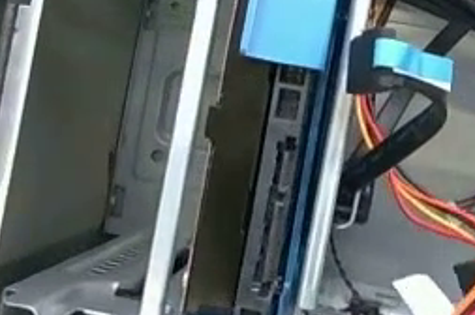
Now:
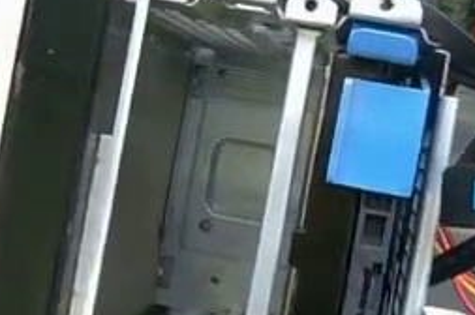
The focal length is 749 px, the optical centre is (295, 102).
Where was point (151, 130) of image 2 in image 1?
[96, 48]
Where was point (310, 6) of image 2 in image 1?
out of view
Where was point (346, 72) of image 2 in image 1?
out of view
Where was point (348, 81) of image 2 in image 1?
out of view
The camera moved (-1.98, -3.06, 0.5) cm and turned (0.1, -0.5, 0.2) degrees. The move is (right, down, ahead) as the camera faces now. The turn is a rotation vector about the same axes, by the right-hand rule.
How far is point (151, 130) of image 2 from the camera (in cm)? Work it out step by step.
Same point in image 1: (96, 48)
Lens distortion: small
Without the rotation = (96, 48) rotated by (-0.1, 0.5, -0.2) degrees = (103, 50)
Disparity in y = 50 - 130 = -80 px
Pixels from centre = 50 - 102 = -52 px
Depth = (focal length * move down - pixels from centre * move ahead) / disparity = (749 * (-3.06) - (-52) * 0.5) / (-80) = (-2291.94 - (-26)) / (-80) = -2265.94 / (-80) = 28.3 cm
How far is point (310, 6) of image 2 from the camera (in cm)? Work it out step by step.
Same point in image 1: out of view, so can't triangulate
Estimated depth ~ 18.4 cm
